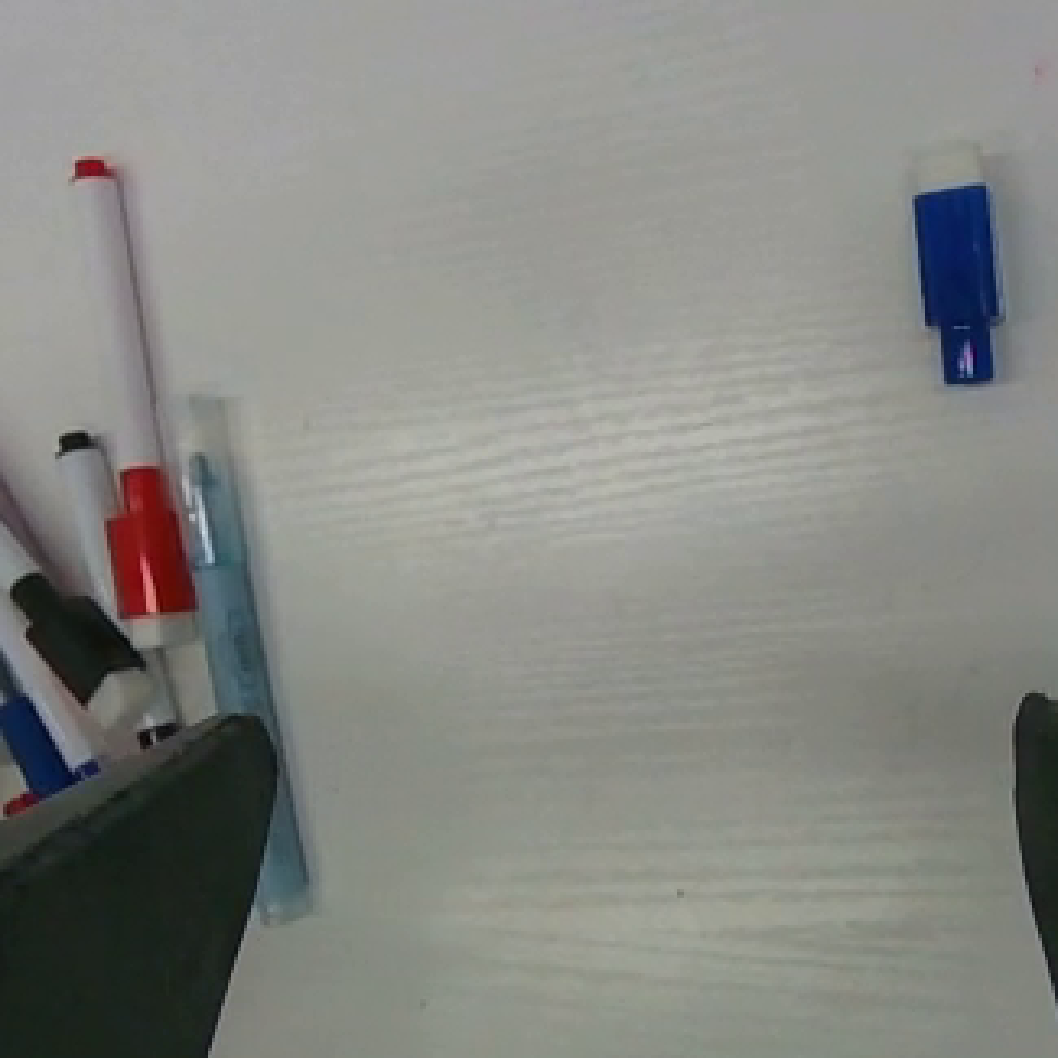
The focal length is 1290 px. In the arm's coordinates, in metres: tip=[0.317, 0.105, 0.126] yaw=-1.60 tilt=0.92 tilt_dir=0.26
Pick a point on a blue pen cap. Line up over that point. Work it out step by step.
Blue pen cap: at (955, 216)
Where the gripper would land: (842, 664)
Offset right in the image: about 0.024 m
Offset up in the image: about 0.079 m
Image right, in the arm's axes = (cos(yaw), sin(yaw)) = (cos(-1.60), sin(-1.60)) = (-0.029, -1.000)
Image up, in the arm's axes = (-sin(yaw), cos(yaw)) = (1.000, -0.029)
Move = offset right * image right + offset up * image up = 0.024 * (-0.029, -1.000) + 0.079 * (1.000, -0.029) = (0.078, -0.026) m
Goal = tip + move = (0.317, 0.105) + (0.078, -0.026) = (0.395, 0.079) m
Length of the move = sqrt(0.078^2 + (-0.026)^2) = 0.082 m
Lined up before moving (within 0.02 m)? 0.082 >= 0.02, so no
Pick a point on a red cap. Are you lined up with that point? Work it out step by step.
Red cap: at (144, 542)
Where the gripper would land: (842, 664)
Offset right in the image: about -0.153 m
Offset up in the image: about 0.026 m
Image right, in the arm's axes = (cos(yaw), sin(yaw)) = (cos(-1.60), sin(-1.60)) = (-0.029, -1.000)
Image up, in the arm's axes = (-sin(yaw), cos(yaw)) = (1.000, -0.029)
Move = offset right * image right + offset up * image up = -0.153 * (-0.029, -1.000) + 0.026 * (1.000, -0.029) = (0.030, 0.152) m
Goal = tip + move = (0.317, 0.105) + (0.030, 0.152) = (0.347, 0.257) m
Length of the move = sqrt(0.030^2 + 0.152^2) = 0.155 m
Lined up (within 0.02 m)? 0.155 >= 0.02, so no
